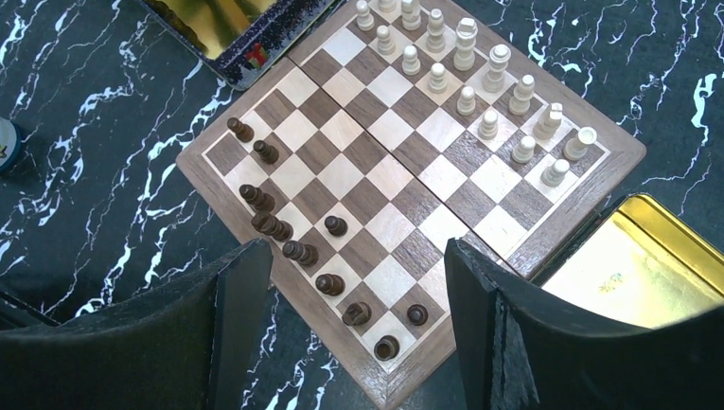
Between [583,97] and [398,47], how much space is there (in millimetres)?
169

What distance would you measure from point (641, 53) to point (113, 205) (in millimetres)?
515

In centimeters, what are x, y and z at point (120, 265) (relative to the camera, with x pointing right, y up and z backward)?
(-22.8, -5.7, -39.4)

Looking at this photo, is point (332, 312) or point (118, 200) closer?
point (332, 312)

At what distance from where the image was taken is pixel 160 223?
15.63 inches

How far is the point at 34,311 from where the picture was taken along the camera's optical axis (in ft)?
1.311

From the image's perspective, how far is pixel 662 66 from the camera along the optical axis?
0.344 metres

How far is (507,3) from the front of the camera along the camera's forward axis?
0.386 m

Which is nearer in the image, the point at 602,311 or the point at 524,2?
the point at 602,311

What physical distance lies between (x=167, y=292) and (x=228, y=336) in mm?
22

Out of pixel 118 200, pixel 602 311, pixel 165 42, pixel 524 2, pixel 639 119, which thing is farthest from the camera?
pixel 165 42

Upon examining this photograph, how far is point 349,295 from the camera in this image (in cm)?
32.3

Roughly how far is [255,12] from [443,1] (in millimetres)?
197

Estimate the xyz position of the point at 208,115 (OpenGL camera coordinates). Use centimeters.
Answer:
(-15.4, 9.1, -41.7)

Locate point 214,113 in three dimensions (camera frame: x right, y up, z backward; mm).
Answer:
(-148, 92, -416)

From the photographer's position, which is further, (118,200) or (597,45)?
(118,200)

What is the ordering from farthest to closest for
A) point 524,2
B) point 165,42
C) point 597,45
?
point 165,42 → point 524,2 → point 597,45

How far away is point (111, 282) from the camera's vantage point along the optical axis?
1.285ft

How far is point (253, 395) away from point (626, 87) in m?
0.413

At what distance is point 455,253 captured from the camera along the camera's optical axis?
5.15 inches

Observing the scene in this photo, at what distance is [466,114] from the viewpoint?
0.338 m

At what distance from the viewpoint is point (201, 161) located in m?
0.376

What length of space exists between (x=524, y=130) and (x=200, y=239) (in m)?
0.303
